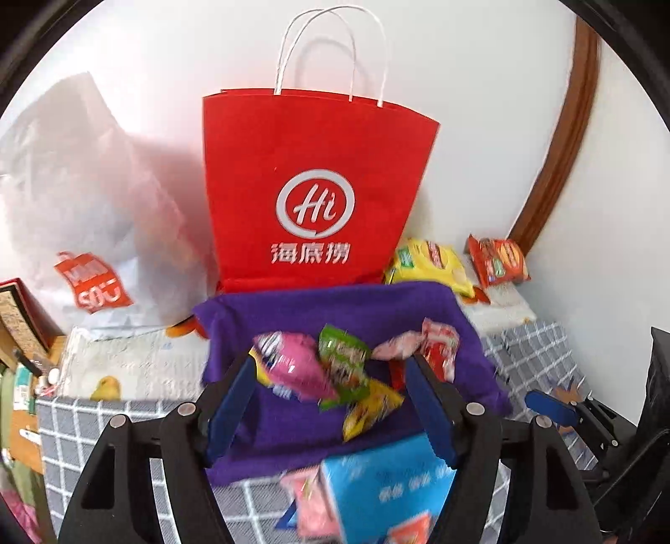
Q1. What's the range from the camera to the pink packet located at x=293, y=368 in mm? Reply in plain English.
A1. It's about 228 millimeters away.

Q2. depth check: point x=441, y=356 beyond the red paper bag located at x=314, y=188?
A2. yes

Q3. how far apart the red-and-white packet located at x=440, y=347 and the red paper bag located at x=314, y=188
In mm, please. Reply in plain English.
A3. Around 249 millimeters, point to point.

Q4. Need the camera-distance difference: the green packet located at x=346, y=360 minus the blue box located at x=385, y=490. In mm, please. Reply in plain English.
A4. Looks like 85 millimeters.

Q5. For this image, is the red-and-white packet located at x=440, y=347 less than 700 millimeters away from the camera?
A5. yes

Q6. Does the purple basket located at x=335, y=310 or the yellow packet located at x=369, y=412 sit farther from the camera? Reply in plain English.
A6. The more distant is the purple basket.

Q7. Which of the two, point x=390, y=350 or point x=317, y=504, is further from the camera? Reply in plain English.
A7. Point x=390, y=350 is the more distant one.

